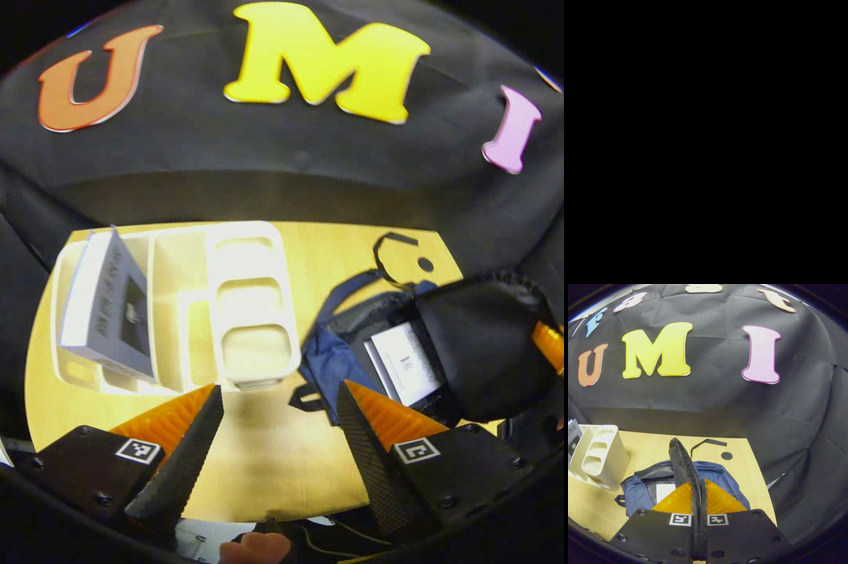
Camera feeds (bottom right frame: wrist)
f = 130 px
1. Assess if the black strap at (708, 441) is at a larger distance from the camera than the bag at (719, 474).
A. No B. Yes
B
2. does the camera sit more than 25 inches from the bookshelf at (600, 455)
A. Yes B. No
B
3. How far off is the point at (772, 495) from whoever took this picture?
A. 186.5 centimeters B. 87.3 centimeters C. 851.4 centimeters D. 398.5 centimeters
B
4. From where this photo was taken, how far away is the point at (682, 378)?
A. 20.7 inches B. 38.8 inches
A
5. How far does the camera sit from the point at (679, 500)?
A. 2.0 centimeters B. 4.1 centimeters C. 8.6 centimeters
C
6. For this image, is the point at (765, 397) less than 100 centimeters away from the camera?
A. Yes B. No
A
